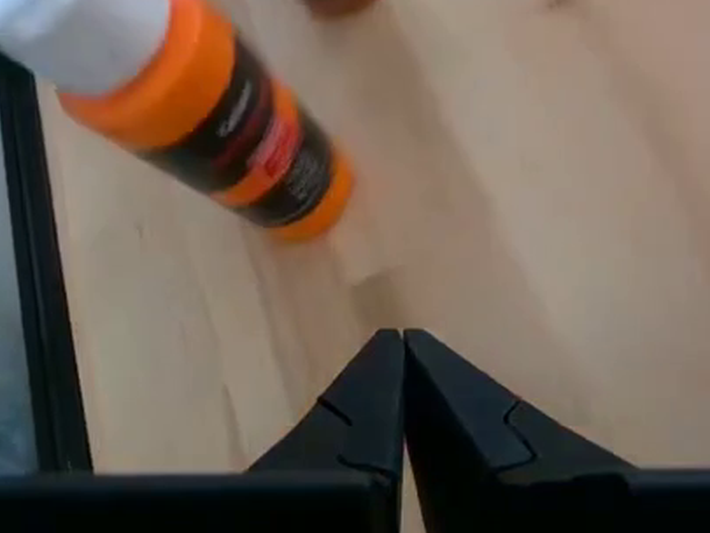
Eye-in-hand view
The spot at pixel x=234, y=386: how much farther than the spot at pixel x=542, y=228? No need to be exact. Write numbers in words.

One inch.

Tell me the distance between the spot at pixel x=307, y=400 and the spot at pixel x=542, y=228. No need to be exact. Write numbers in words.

Three inches.

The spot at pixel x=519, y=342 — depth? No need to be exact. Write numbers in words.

Six inches.

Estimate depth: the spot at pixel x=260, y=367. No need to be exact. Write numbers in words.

Seven inches.

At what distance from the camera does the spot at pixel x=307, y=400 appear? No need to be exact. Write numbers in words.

Six inches.

